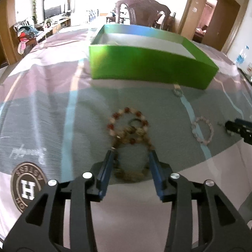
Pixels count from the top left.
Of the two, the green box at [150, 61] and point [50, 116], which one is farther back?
The green box at [150, 61]
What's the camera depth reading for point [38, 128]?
15 cm
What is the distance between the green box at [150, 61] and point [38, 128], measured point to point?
22 cm
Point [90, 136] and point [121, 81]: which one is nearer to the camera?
Point [90, 136]
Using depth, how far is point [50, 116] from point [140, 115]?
14 cm
